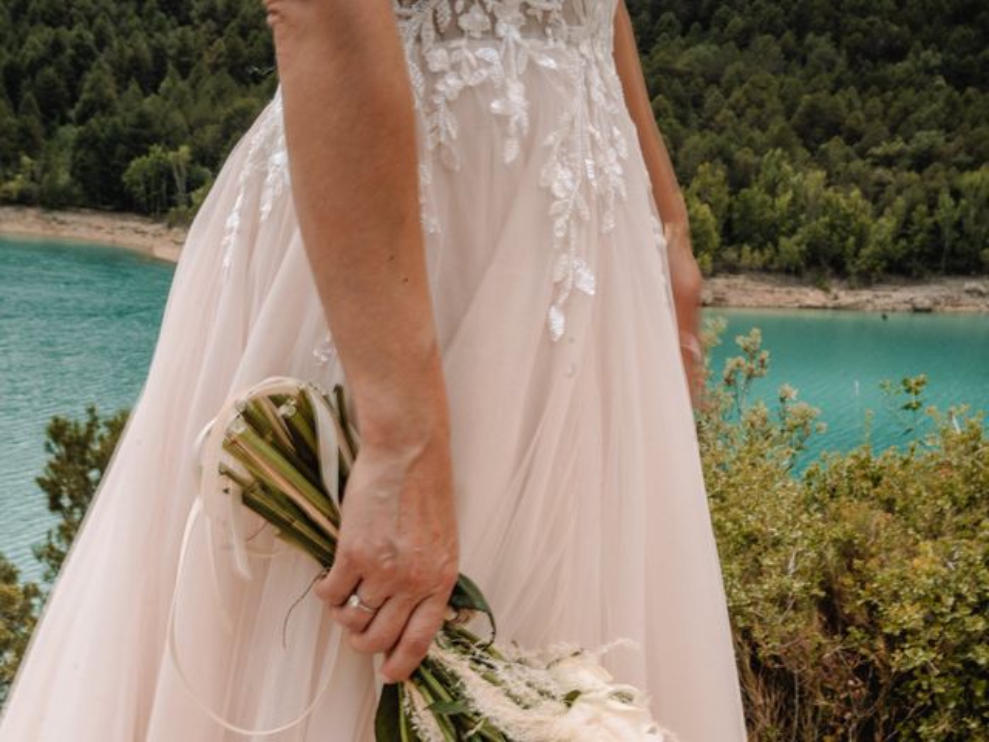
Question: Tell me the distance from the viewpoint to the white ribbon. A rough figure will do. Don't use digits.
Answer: Forty-four inches

